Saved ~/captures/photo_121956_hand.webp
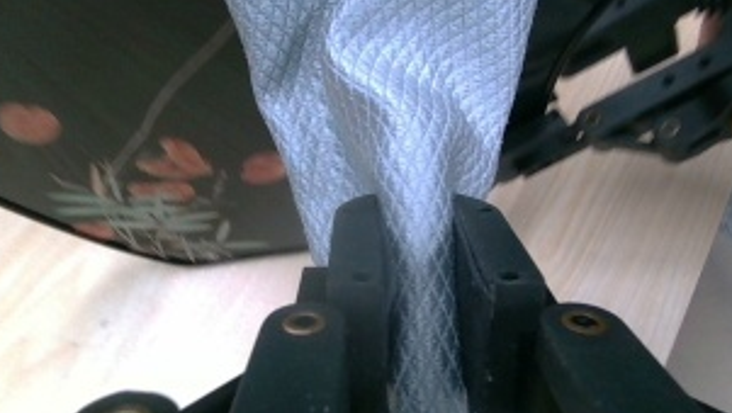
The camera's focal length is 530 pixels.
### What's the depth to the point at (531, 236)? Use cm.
26.2 centimetres

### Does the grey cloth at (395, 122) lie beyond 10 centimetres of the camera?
no

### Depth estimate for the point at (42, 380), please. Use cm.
22.8 centimetres

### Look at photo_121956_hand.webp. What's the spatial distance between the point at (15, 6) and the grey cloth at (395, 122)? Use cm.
8.4 centimetres

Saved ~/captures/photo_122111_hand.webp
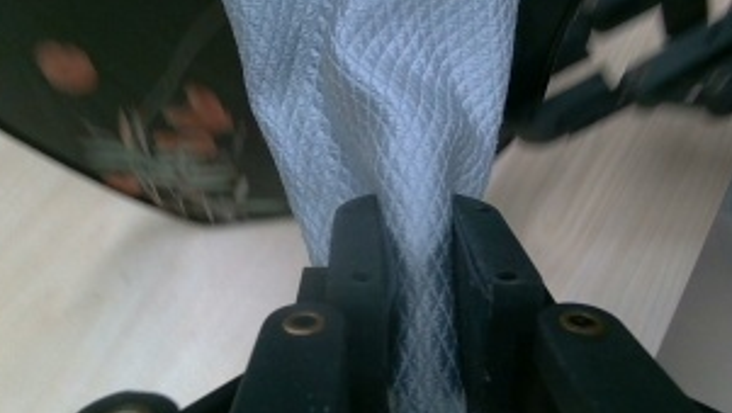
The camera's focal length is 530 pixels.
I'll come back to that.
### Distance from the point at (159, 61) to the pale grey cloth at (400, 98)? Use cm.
10.0 centimetres

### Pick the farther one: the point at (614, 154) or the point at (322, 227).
the point at (614, 154)

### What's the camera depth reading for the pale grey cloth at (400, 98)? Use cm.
8.4 centimetres

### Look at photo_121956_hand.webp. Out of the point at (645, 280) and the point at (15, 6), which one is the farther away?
the point at (645, 280)

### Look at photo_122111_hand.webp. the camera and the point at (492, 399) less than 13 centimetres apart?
yes

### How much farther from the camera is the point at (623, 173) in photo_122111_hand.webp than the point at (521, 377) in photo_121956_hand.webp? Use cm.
20.5 centimetres

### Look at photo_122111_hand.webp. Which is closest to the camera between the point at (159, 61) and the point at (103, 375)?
the point at (159, 61)

